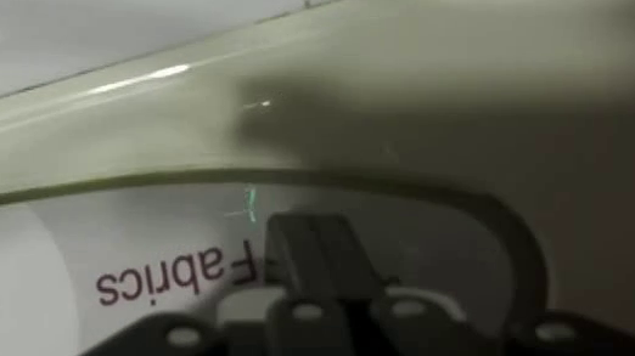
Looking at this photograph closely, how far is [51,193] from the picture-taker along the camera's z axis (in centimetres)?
19.0

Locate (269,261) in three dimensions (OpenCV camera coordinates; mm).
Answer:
(-9, 15, 166)

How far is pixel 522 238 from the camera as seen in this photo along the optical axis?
0.17m

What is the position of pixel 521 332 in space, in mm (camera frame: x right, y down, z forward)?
(28, 21, 132)

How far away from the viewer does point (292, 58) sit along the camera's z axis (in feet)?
0.67

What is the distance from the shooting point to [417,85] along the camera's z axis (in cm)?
19.3

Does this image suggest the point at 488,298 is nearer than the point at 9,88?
Yes

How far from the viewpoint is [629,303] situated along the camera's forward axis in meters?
0.16

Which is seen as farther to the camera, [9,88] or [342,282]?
[9,88]

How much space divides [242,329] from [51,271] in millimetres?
65

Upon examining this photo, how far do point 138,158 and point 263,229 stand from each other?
0.114ft

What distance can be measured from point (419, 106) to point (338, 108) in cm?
1.6

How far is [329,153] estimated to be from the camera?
0.612ft

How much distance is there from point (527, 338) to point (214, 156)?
84mm

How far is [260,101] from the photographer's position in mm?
197

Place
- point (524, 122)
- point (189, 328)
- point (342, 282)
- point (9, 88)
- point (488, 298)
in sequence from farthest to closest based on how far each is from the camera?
point (9, 88), point (524, 122), point (488, 298), point (342, 282), point (189, 328)

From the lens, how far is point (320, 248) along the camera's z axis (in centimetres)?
15.3
